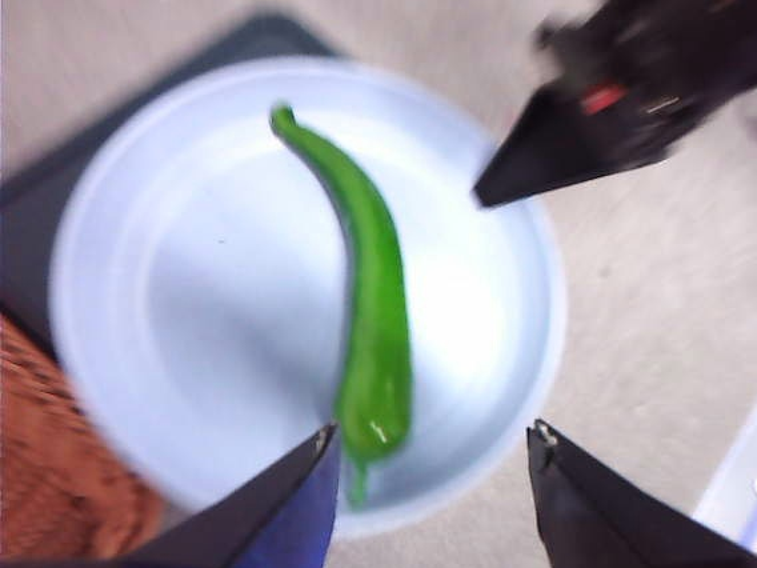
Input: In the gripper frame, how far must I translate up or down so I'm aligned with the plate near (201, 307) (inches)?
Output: Down by 0.8 in.
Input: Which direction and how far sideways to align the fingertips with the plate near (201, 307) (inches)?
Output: Left by 4.2 in.
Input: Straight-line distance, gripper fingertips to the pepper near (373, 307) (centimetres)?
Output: Around 14.0 cm.
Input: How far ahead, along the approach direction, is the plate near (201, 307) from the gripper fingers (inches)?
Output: Around 5.8 in.
